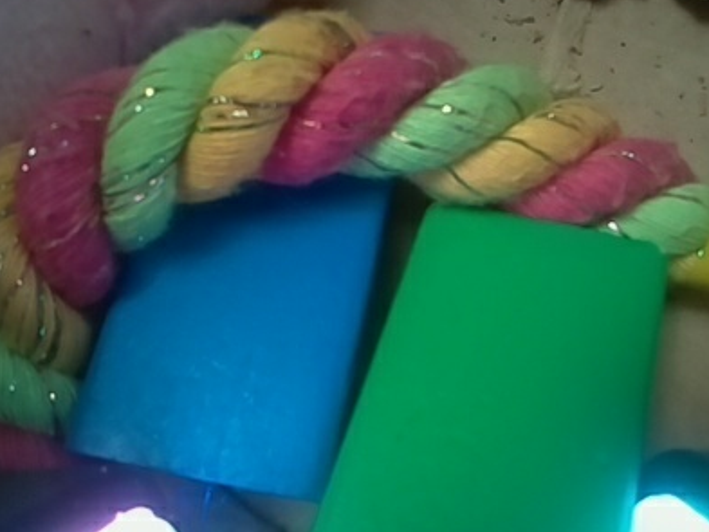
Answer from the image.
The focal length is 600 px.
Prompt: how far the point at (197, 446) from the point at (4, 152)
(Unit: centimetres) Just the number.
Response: 4.3

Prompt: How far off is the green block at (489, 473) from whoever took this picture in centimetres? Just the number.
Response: 6.6

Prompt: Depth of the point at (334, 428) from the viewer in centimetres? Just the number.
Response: 7.2

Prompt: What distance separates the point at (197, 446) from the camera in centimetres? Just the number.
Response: 7.1

